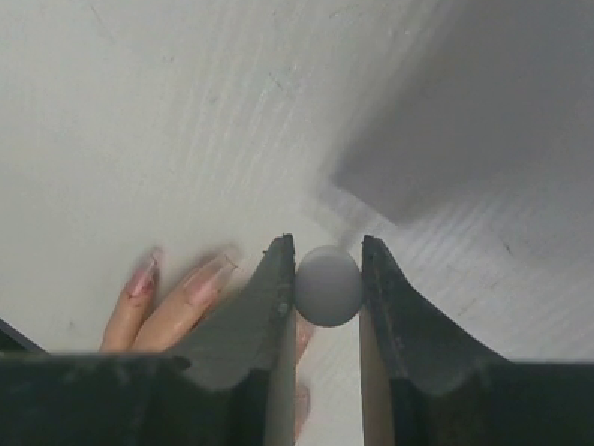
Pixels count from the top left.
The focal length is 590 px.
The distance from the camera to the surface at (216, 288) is 20 cm.
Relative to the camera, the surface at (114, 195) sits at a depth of 20 cm.
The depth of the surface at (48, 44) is 17 cm.
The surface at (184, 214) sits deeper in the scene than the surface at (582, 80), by 8 cm.
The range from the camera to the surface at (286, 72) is 14 cm.
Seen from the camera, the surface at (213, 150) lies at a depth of 17 cm.
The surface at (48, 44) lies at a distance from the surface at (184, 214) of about 7 cm.
